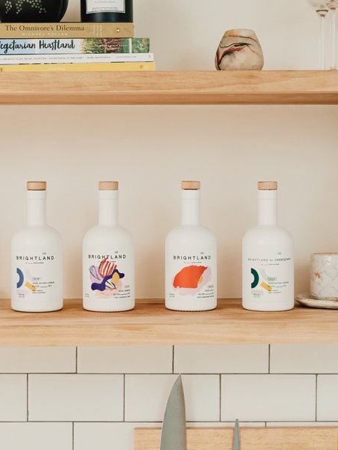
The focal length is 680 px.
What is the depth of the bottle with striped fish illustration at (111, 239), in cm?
124.1
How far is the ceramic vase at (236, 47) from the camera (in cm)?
121.8
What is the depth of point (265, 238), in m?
1.24
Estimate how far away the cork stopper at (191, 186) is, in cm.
126.9
